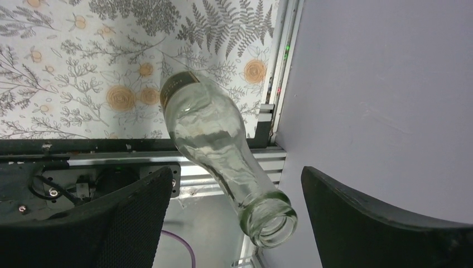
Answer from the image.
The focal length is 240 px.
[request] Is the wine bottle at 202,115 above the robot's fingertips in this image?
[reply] Yes.
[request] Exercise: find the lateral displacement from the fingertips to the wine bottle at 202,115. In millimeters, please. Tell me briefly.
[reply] Close to 31 millimeters to the left.
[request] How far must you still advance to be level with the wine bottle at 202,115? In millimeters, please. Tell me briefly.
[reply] About 71 millimeters along the axis.
